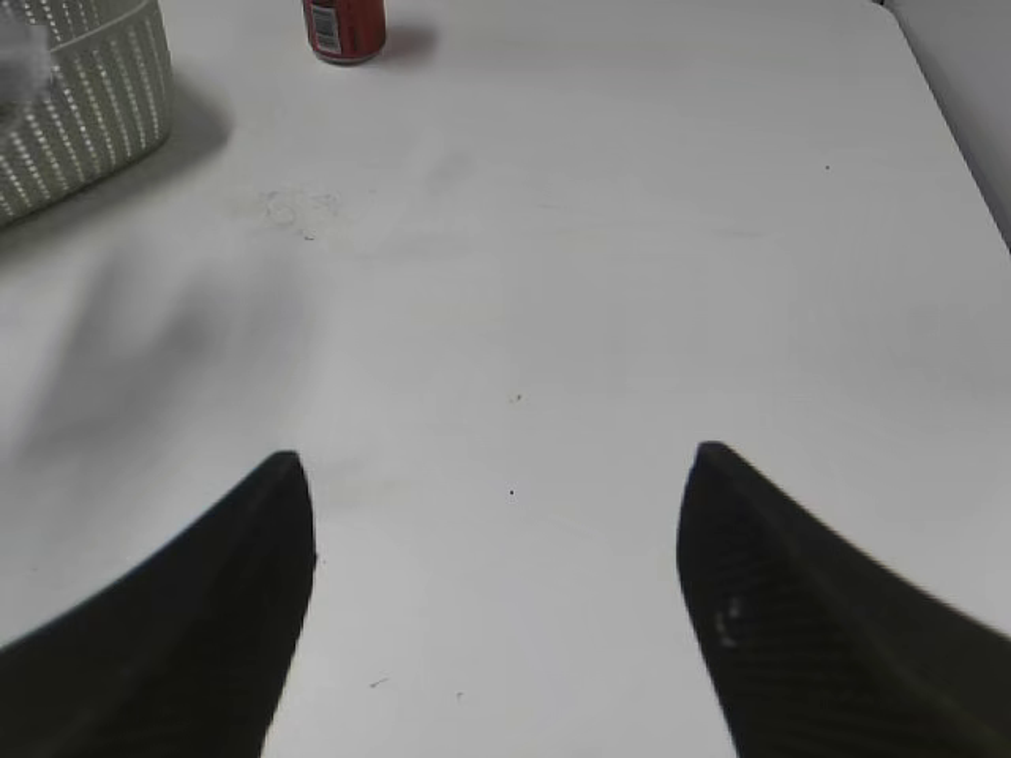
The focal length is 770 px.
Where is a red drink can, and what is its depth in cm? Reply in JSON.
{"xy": [343, 24], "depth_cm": 53.9}
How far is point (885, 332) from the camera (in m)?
0.42
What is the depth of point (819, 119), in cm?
53.6
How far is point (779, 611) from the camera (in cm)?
8.6
